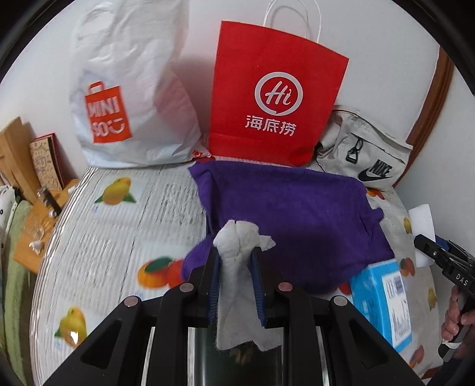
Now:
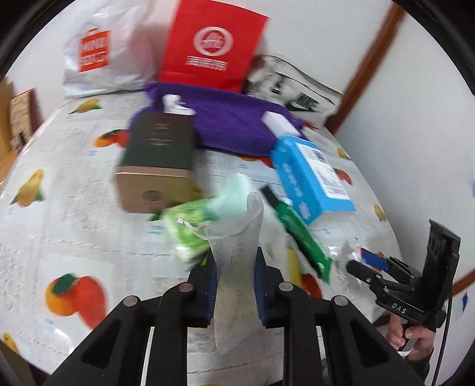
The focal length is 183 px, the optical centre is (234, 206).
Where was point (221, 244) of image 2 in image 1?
moved
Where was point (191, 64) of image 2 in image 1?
[251, 127]
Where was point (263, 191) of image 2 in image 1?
hidden
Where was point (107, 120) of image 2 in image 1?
[148, 233]
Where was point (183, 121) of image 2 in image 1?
hidden
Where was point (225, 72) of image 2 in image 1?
[295, 138]
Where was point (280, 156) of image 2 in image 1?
[362, 289]
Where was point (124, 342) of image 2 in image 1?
on the gripper
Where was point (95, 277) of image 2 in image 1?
out of view
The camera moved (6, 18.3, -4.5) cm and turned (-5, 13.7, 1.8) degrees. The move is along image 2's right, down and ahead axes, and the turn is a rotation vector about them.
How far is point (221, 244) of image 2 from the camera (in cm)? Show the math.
In image 1: it moved, so can't triangulate
Depth ~ 10.7 cm
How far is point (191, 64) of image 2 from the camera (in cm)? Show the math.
In image 1: (251, 127)
Lens distortion: too large to triangulate
Depth ~ 34.9 cm
